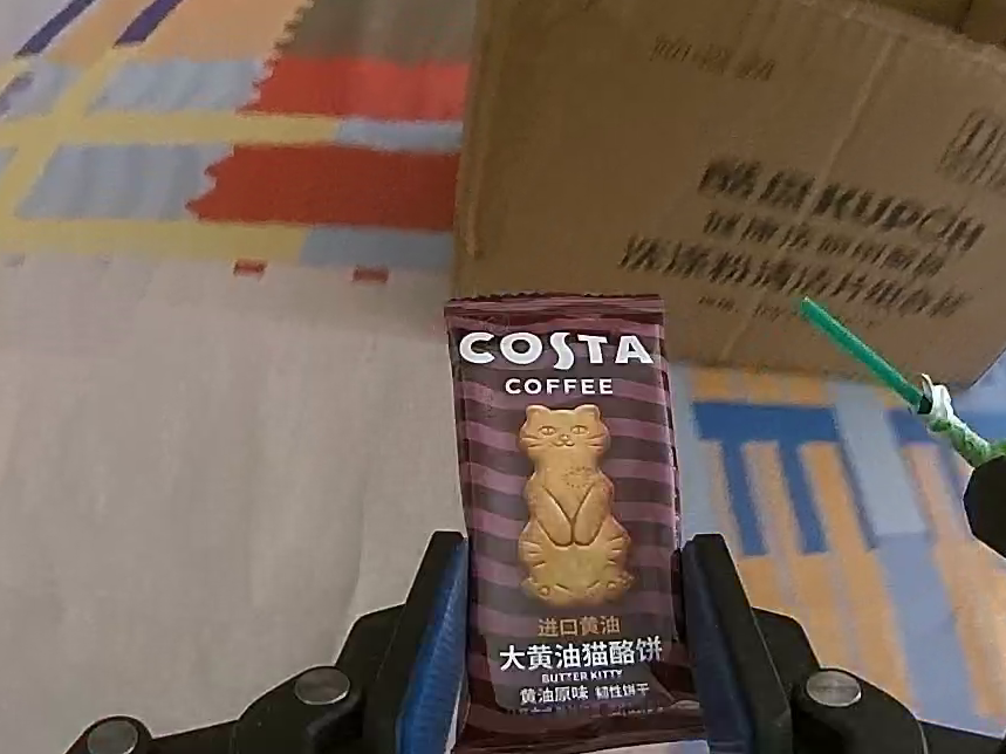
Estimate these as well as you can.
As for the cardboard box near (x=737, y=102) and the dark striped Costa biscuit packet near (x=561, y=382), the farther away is the cardboard box.
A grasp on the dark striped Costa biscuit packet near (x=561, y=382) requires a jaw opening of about 37 mm.
